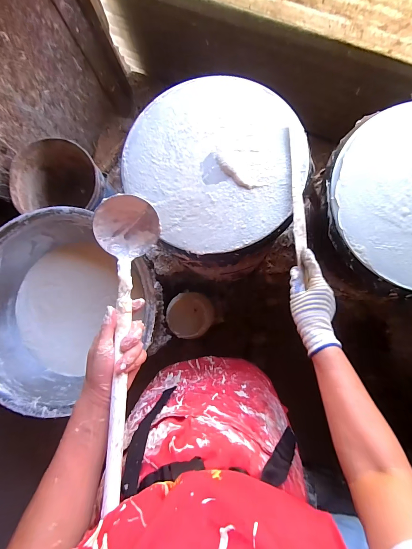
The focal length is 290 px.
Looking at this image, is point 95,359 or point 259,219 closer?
point 95,359

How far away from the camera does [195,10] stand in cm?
111.6

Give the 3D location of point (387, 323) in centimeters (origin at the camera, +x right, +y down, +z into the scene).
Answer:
(60.1, 16.3, 97.4)

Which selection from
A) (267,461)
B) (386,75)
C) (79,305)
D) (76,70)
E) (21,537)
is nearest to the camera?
(21,537)

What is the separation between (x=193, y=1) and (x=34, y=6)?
1.788 ft

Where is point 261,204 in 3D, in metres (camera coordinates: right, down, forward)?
(0.110, -0.138, 0.581)

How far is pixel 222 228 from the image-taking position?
0.580 metres

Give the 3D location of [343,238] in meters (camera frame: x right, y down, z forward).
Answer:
(0.268, -0.069, 0.574)

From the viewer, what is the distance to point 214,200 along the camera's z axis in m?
0.587

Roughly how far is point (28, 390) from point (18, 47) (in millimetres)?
1079

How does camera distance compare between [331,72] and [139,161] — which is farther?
[331,72]

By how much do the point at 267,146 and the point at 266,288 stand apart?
0.671 m

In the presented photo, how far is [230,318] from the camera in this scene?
4.310 ft

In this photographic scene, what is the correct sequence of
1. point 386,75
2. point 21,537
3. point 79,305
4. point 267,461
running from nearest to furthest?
1. point 21,537
2. point 267,461
3. point 79,305
4. point 386,75

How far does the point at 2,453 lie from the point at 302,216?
7.184ft

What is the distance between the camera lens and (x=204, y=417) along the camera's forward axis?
0.466m

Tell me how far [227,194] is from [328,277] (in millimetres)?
442

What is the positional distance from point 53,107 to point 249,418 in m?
1.329

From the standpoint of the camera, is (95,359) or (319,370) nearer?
(95,359)

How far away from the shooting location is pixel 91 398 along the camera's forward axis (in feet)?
1.250

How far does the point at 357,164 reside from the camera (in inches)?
22.85

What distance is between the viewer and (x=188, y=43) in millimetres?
1336

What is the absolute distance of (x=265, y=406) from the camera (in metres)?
0.586
